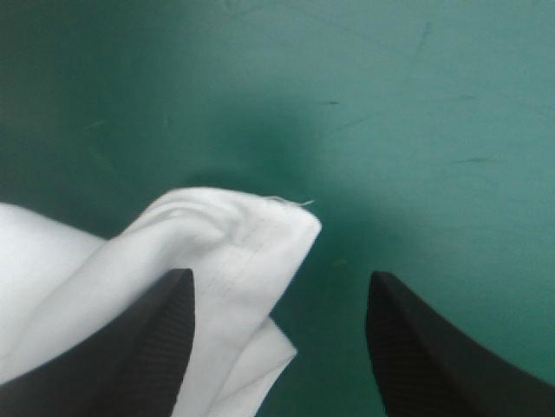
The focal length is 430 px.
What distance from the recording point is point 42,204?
0.144 metres

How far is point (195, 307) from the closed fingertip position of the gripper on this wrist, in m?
0.025

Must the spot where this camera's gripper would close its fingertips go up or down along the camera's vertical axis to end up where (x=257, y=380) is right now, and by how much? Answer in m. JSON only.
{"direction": "down", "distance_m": 0.033}

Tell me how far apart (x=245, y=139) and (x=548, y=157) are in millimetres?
101

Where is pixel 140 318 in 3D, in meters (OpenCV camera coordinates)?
(-0.029, 0.027, 0.090)

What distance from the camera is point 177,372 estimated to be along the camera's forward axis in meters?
0.105

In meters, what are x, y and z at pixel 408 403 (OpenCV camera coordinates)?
(0.028, 0.045, 0.091)

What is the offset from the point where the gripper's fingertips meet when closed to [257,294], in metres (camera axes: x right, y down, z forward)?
(-0.007, 0.001, 0.013)

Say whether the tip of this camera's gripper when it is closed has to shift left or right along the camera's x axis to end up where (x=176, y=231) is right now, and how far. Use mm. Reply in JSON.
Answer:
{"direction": "left", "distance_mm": 30}

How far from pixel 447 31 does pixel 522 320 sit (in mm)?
102

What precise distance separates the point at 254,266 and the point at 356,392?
0.209 feet

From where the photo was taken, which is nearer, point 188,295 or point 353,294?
point 188,295

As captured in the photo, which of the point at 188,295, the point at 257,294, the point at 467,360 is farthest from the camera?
the point at 257,294

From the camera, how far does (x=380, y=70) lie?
0.458 feet

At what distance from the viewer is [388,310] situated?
4.04 inches

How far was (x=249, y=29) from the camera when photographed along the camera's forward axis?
138mm

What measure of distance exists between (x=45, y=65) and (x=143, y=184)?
4.8 centimetres

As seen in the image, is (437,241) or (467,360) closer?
(467,360)

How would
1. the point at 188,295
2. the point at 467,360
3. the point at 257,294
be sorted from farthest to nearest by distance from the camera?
the point at 257,294 → the point at 188,295 → the point at 467,360

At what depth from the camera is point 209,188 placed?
0.144 meters

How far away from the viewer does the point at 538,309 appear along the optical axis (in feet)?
0.492

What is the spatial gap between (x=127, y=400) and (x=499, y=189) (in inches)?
5.03

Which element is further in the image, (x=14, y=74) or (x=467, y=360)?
(x=14, y=74)

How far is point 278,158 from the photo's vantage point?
0.468 ft

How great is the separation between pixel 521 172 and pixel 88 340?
0.449ft

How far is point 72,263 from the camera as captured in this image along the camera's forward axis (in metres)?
0.129

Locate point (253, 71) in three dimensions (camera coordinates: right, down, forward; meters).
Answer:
(-0.007, -0.038, 0.139)
